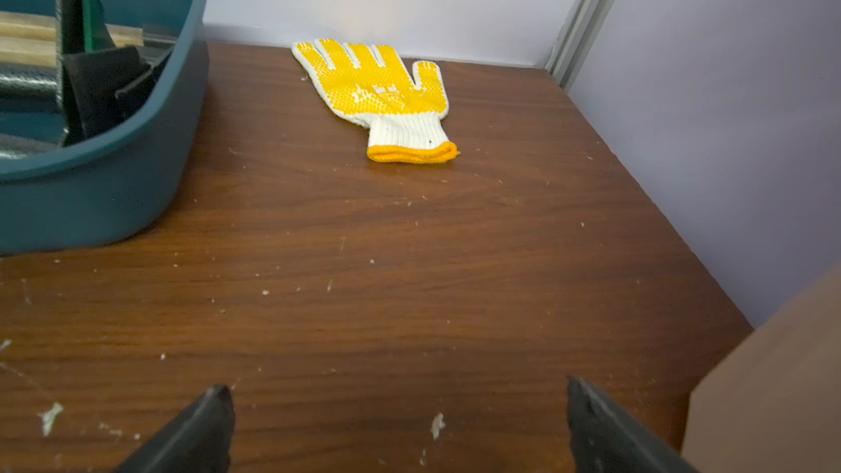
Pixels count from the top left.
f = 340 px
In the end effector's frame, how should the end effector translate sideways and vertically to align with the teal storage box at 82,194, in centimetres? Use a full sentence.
To center the teal storage box at 82,194 on the tool axis, the gripper moves 15.3 centimetres left and 2.0 centimetres up.
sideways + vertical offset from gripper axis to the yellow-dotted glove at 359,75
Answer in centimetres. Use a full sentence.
To line the gripper up with the yellow-dotted glove at 359,75 in its own frame, it should move 4.1 centimetres left and 4.5 centimetres up.
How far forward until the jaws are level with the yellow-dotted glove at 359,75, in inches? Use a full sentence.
The yellow-dotted glove at 359,75 lies ahead of the gripper tips, along the gripper axis, by 12.4 inches.
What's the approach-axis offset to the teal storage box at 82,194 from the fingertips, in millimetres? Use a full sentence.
In the gripper's forward direction, the gap from the tips to the teal storage box at 82,194 measures 86 millimetres.
